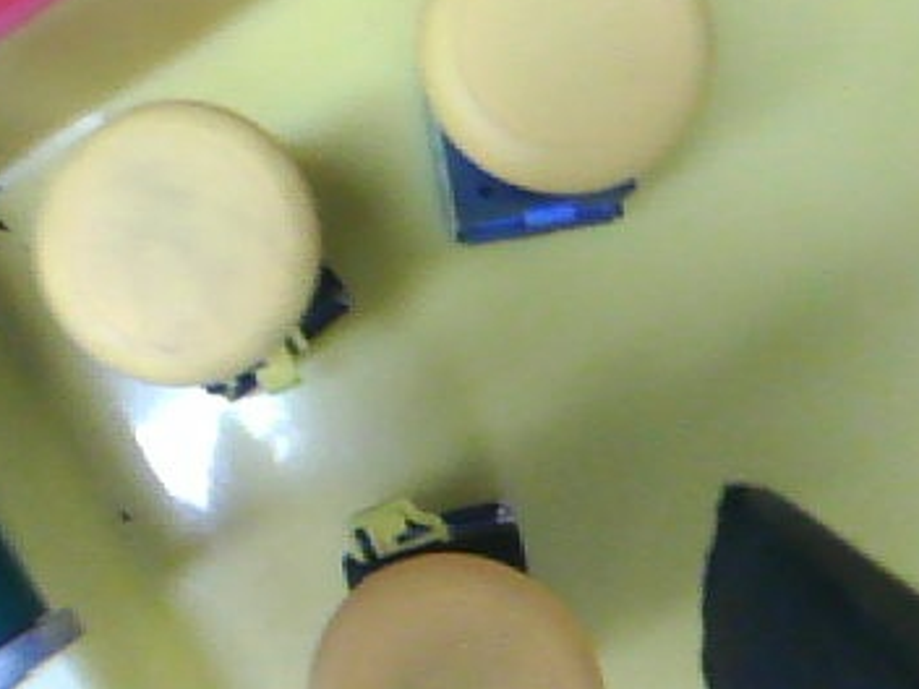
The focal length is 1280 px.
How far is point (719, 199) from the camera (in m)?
0.24
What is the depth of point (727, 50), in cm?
23.9
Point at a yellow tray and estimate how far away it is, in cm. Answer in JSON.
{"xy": [860, 306], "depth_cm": 23.2}
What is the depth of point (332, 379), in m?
0.24
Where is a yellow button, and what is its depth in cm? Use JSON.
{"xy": [565, 24], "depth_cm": 16.7}
